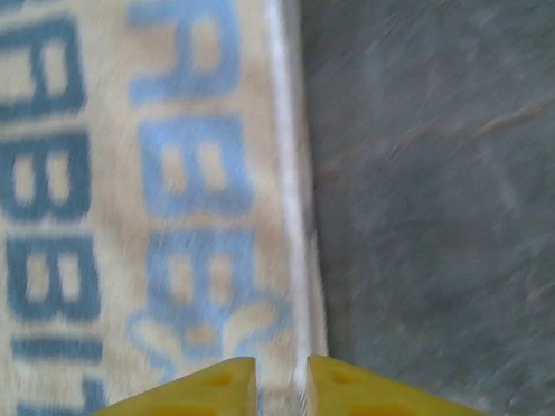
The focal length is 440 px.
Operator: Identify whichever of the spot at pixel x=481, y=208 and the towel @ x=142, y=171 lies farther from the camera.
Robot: the towel @ x=142, y=171
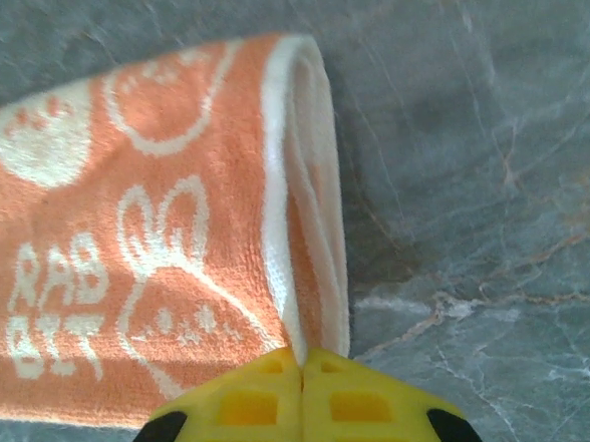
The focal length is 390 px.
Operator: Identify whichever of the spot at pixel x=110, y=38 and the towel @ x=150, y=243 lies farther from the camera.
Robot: the spot at pixel x=110, y=38
